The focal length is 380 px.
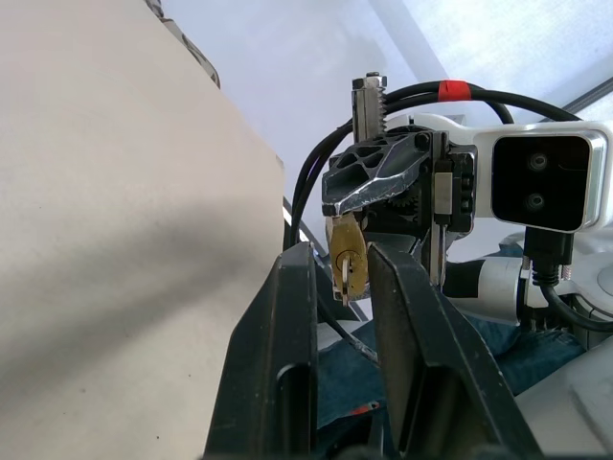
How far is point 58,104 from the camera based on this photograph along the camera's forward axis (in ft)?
0.864

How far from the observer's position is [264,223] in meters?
0.460

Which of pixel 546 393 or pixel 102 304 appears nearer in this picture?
pixel 102 304

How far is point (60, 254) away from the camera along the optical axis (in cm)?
20.2

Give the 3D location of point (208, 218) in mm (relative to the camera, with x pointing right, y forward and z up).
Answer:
(-92, 356, 13)

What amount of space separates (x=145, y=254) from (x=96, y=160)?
0.254 ft

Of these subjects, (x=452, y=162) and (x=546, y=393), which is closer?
(x=452, y=162)

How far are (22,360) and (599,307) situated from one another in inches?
14.97

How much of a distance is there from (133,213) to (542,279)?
26.8 centimetres

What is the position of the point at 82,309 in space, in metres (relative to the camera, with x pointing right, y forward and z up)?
(-0.117, 0.196, -0.040)

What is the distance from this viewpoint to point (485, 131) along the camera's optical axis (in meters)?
0.178

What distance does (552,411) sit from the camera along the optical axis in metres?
0.249

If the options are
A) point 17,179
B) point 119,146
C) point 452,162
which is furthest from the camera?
point 119,146

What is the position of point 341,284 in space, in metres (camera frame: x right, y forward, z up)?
(0.010, 0.109, -0.015)

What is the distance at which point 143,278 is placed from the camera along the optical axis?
244 mm

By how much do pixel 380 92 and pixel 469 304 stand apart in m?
0.255

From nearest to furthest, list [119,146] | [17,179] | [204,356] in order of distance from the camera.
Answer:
[17,179] < [204,356] < [119,146]

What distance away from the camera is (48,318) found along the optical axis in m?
0.178

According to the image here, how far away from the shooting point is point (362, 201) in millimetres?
113

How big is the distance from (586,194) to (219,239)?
0.922ft

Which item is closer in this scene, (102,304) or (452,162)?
(452,162)

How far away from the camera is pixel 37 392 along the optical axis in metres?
0.157

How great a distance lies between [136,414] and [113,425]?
1.3 cm
